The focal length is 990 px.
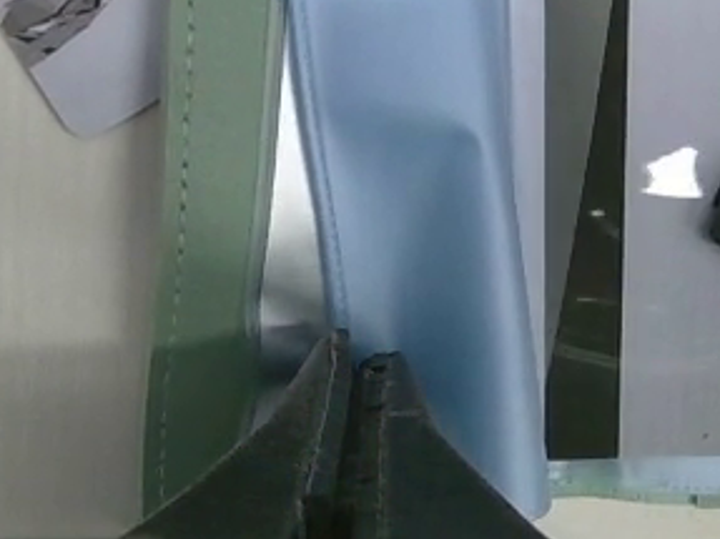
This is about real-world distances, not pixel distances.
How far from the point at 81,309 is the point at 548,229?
0.226 ft

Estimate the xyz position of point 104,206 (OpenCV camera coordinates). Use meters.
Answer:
(-0.034, -0.009, 0.134)

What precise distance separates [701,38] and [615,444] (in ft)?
0.218

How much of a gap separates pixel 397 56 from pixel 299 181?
22 millimetres

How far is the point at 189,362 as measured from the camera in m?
0.138

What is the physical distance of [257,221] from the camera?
0.443 ft

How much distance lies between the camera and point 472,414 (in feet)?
0.470

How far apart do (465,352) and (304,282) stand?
2.5 centimetres

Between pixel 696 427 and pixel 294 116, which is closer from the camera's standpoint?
pixel 294 116

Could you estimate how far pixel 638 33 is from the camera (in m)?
0.142

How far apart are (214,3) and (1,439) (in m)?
0.066

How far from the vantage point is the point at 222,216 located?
0.134 metres

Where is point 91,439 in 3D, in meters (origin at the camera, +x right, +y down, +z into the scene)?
(-0.038, 0.024, 0.142)

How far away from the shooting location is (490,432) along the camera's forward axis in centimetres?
14.4

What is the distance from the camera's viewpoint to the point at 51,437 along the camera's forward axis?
0.140 meters

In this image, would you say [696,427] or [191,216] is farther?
[696,427]

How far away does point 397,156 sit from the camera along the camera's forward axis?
13.7cm

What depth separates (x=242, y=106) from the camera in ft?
0.430

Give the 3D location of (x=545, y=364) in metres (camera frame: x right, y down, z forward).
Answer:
(0.030, 0.015, 0.155)

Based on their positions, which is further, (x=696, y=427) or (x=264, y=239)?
(x=696, y=427)
